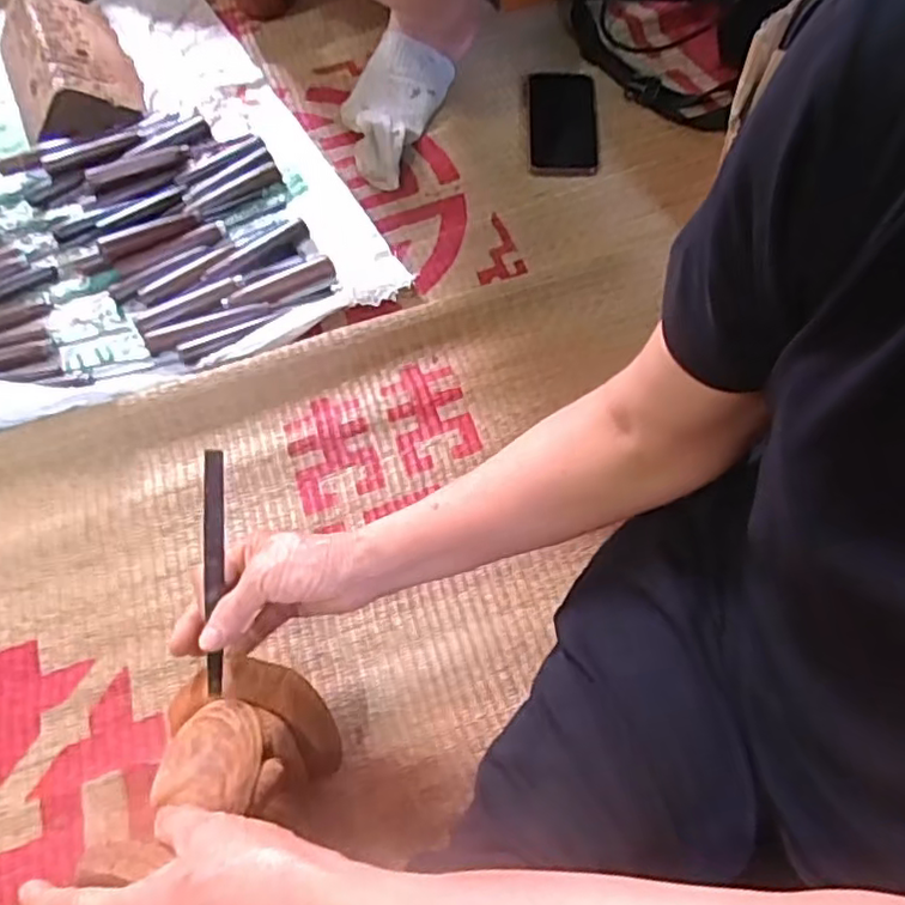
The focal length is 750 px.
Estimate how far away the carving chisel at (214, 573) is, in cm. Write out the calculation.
Edges: (214, 449), (214, 698)
Real size across the line of sight ≈ 16.9 cm
Size in the image = 698 − 449 = 249 px
Depth = focal length × real size ÷ size in the image = 750 × 16.9 ÷ 249 = 50.9 cm
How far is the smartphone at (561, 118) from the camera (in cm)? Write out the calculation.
Edges: (561, 73), (561, 177)
Real size across the line of sight ≈ 12.0 cm
Size in the image = 177 − 73 = 104 px
Depth = focal length × real size ÷ size in the image = 750 × 12.0 ÷ 104 = 86.5 cm
